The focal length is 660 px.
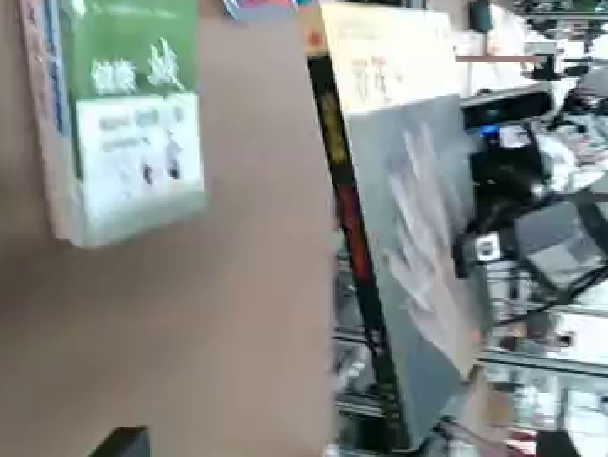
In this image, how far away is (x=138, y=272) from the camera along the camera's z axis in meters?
0.73

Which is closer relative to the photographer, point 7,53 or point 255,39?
point 7,53

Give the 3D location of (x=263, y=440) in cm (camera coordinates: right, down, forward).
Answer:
(-6.2, 33.6, 104.8)

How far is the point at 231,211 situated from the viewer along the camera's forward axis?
89.7 cm

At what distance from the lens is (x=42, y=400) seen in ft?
2.03

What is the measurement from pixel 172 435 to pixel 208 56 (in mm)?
463

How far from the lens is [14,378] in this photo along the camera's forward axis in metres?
0.59

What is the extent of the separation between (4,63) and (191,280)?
352 millimetres

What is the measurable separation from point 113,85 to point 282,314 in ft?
1.81

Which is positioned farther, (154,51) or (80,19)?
(154,51)

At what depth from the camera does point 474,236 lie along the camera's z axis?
0.49 meters

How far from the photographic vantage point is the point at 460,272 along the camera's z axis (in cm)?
46.3

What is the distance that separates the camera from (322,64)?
325 millimetres

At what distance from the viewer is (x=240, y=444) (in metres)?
0.98

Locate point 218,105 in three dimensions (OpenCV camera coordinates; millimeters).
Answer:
(-106, -156, 845)

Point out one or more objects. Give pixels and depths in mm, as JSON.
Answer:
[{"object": "held book", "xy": [406, 268], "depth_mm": 374}]

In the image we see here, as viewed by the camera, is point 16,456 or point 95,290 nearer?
point 16,456

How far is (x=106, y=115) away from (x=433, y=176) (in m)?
0.32
